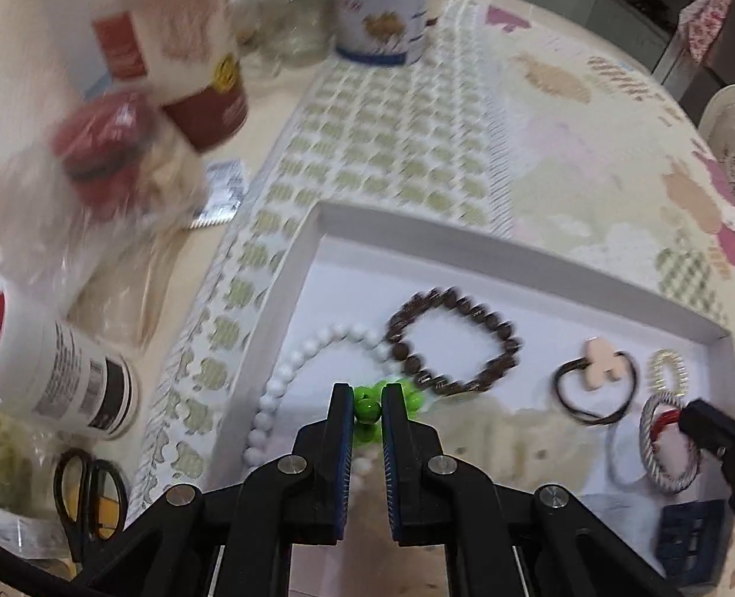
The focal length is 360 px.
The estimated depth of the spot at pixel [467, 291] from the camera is 211 millimeters.
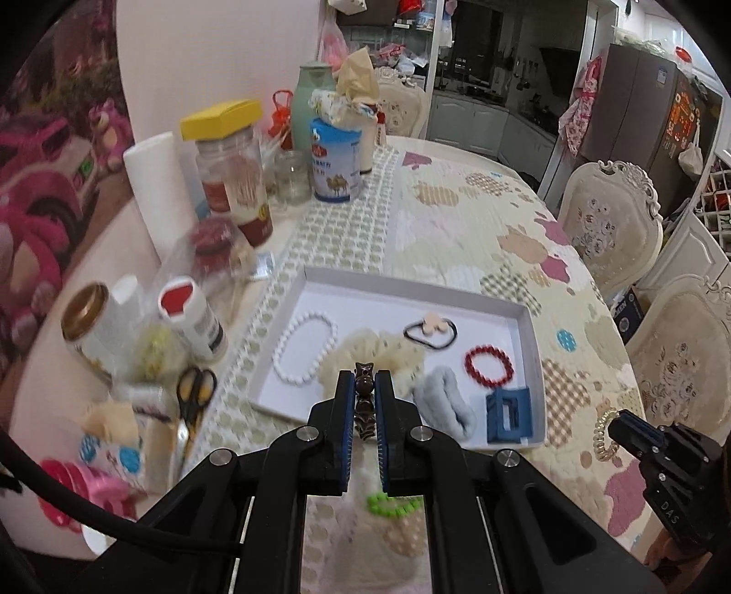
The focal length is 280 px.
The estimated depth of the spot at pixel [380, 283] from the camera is 396 millimeters.
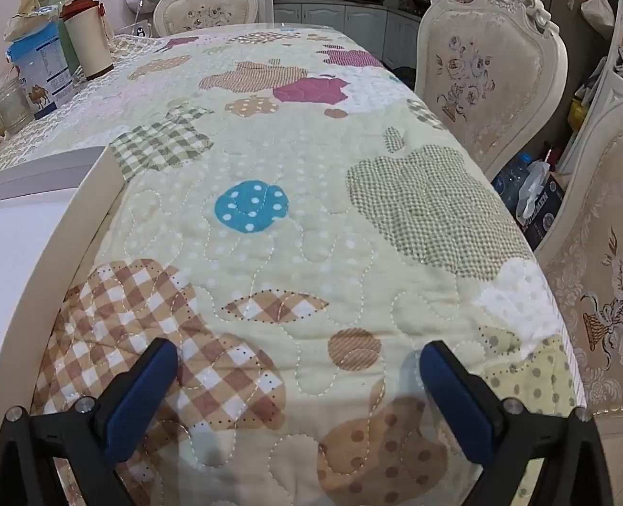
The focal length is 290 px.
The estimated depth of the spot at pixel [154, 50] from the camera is 478 millimeters.
